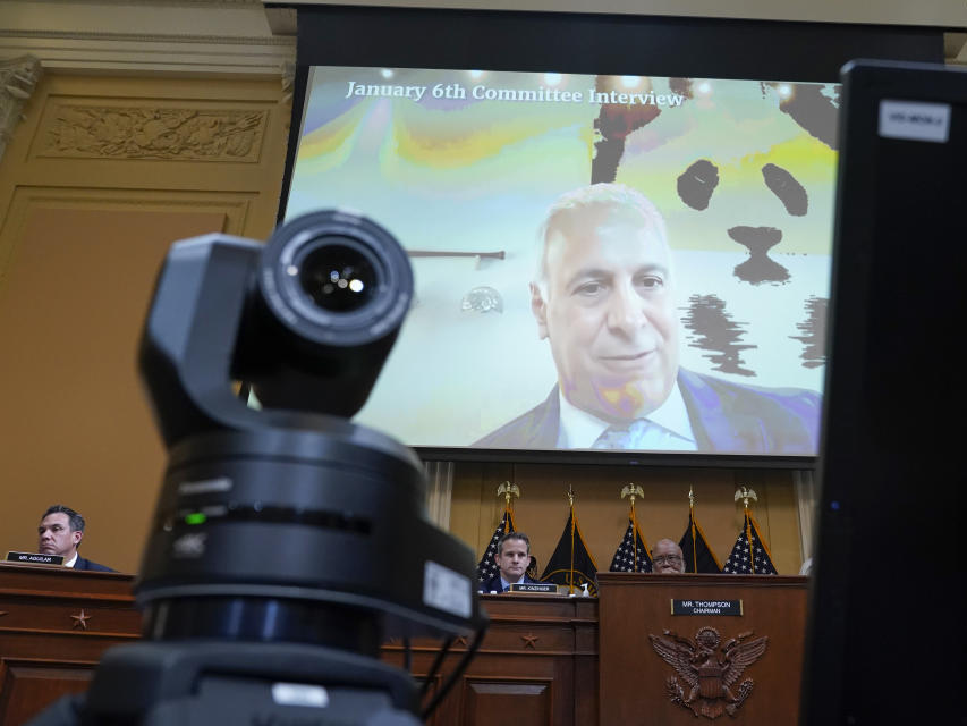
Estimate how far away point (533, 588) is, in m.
3.328
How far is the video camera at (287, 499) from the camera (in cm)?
56.9
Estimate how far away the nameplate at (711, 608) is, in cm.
295.7
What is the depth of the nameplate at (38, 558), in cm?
316.6
